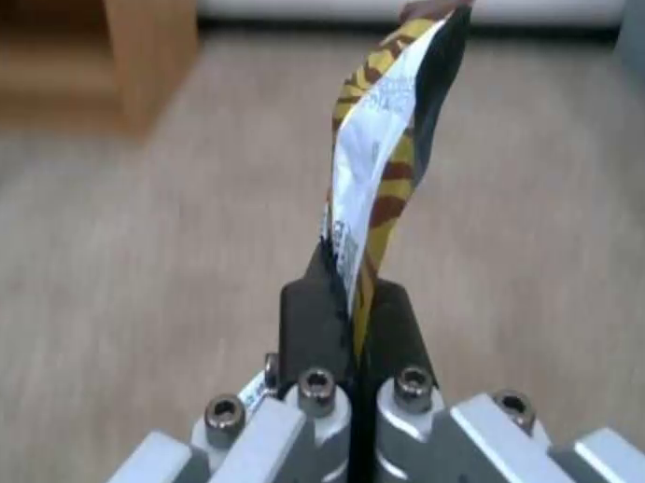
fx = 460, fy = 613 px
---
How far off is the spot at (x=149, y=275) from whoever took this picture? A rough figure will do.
It's about 0.52 m away.
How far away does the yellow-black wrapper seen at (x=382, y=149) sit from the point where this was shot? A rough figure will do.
Roughly 0.11 m from the viewpoint.
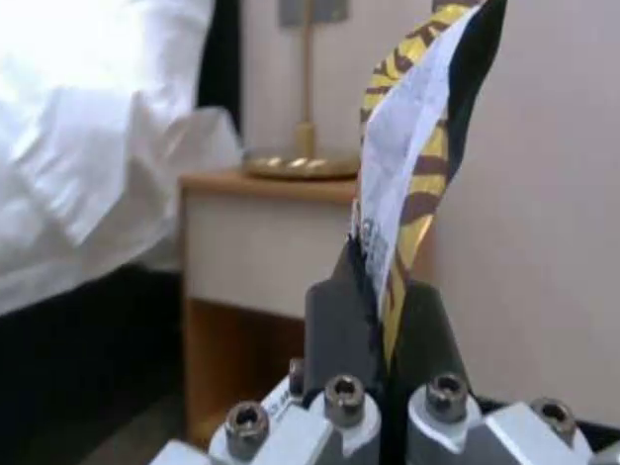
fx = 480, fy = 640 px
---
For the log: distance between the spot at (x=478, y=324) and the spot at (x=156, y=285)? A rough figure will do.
Straight line: 0.69 m.
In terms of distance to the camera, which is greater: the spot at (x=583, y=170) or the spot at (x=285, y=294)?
The spot at (x=583, y=170) is farther.
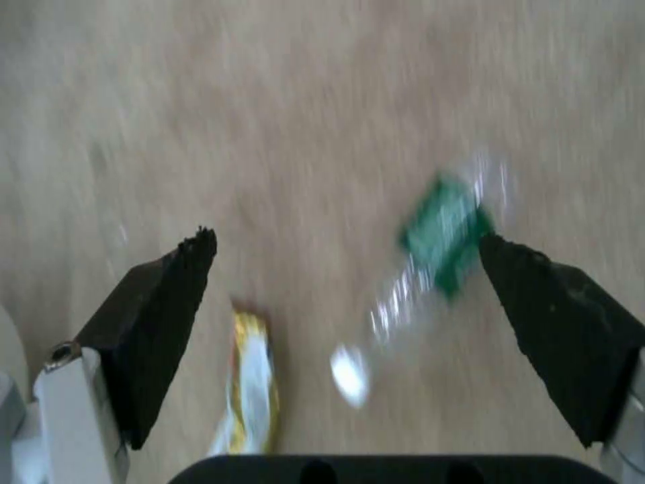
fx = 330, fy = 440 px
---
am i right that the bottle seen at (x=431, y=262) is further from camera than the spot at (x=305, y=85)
Nope
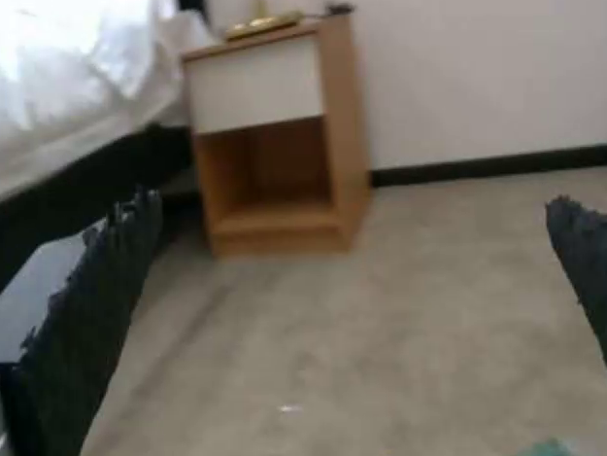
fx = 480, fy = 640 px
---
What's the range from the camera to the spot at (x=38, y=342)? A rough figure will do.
The depth is 0.08 m.
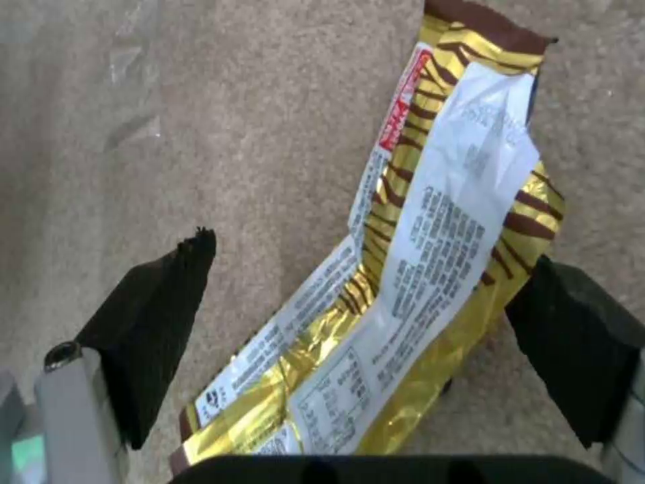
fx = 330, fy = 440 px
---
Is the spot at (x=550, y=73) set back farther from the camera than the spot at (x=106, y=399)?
Yep
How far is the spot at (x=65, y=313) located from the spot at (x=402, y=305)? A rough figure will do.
Around 0.23 m.
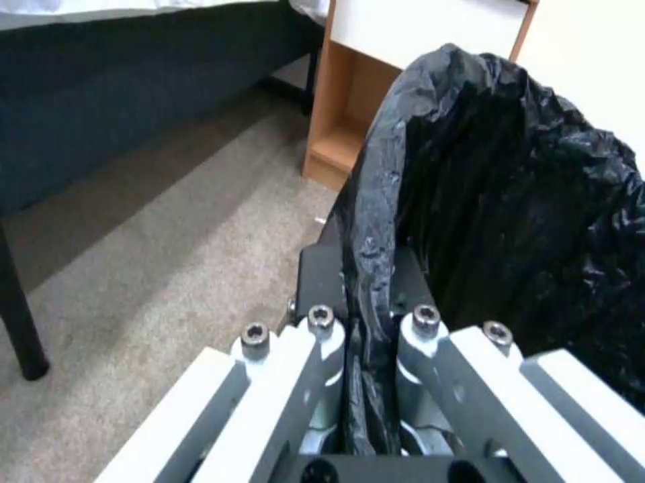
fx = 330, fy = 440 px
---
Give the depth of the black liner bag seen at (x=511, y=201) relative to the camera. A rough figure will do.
About 0.19 m from the camera.
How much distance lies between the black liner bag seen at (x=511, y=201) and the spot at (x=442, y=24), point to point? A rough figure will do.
Around 0.57 m.
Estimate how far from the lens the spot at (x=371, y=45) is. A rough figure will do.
I'd estimate 0.71 m.
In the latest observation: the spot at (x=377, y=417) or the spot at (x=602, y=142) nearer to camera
Pretty sure it's the spot at (x=377, y=417).
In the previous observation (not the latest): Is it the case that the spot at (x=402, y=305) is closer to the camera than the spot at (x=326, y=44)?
Yep
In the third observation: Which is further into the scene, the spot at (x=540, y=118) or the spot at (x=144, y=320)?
The spot at (x=540, y=118) is deeper.
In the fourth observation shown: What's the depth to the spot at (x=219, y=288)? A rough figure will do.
Approximately 1.22 m.
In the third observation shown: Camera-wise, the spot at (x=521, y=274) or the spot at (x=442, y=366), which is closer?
The spot at (x=521, y=274), by the look of it.
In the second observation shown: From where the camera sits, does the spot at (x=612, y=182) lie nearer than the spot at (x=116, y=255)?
Nope
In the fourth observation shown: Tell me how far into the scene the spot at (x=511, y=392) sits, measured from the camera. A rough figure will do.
Looks like 0.73 m.
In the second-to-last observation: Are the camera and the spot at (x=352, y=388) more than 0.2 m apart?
Nope
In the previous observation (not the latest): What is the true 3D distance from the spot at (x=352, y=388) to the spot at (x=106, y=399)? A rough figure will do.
~0.09 m
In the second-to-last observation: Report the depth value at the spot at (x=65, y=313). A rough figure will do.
0.22 m.
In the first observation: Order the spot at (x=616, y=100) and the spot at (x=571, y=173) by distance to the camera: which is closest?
The nearer one is the spot at (x=571, y=173).
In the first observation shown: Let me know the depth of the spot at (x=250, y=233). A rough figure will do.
Maybe 0.58 m.
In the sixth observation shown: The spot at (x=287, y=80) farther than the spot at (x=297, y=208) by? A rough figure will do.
The spot at (x=287, y=80) is farther by 0.43 m.
